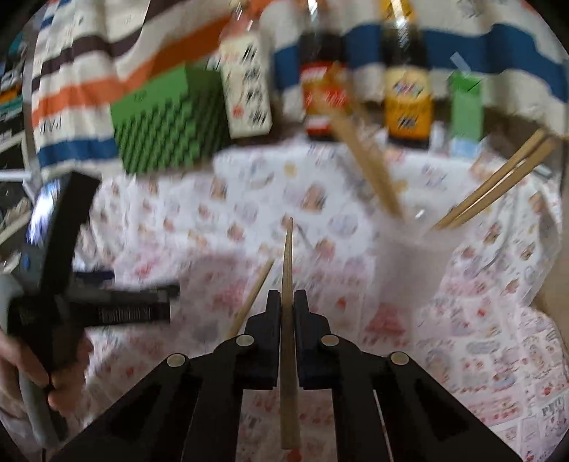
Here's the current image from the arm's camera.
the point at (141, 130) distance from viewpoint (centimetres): 25
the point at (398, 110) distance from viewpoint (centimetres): 21
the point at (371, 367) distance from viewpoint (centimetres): 6
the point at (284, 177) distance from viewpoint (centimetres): 27
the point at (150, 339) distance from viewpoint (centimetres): 20
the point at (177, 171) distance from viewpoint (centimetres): 30
